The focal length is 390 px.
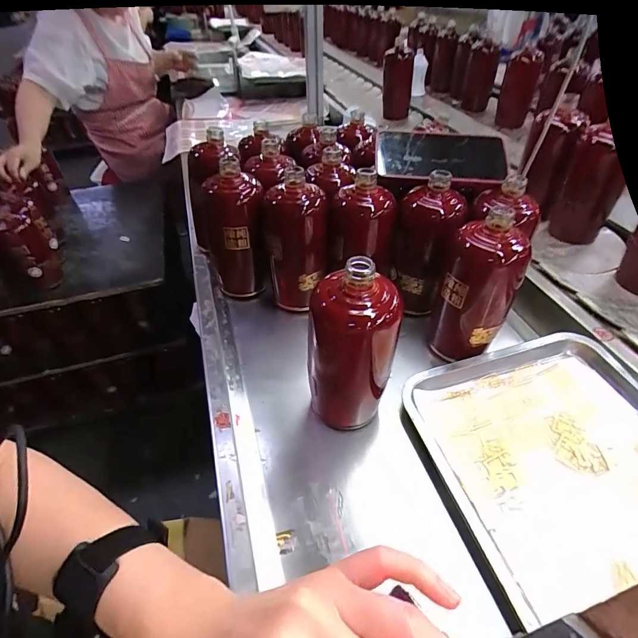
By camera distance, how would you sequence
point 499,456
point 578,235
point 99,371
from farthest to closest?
1. point 99,371
2. point 578,235
3. point 499,456

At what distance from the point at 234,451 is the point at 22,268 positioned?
75.1 centimetres

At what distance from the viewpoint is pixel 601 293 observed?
56.0 centimetres

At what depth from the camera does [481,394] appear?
0.45 metres

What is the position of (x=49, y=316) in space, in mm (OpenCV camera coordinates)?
(-669, -7, 971)

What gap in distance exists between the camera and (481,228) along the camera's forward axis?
1.382ft

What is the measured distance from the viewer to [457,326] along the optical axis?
485mm

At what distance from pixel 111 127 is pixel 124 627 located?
1.46 m

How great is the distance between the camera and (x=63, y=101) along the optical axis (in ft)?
3.33

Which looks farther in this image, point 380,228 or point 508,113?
point 508,113

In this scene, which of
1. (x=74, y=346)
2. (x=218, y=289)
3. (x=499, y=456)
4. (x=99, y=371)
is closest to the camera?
(x=499, y=456)

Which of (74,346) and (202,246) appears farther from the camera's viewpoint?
(74,346)

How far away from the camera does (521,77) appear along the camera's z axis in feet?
3.34

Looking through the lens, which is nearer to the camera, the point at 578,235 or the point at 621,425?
the point at 621,425

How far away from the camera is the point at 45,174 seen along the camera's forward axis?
43.72 inches

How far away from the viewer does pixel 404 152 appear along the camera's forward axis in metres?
0.51

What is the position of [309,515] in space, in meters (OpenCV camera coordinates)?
(-0.009, 0.180, 0.359)

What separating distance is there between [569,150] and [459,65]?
906mm

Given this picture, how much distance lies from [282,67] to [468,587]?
1.63 meters

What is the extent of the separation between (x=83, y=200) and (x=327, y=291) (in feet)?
3.81

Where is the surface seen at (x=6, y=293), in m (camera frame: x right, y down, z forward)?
(-0.695, -0.058, 0.870)

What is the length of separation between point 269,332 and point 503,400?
300 millimetres

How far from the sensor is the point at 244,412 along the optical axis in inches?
17.27
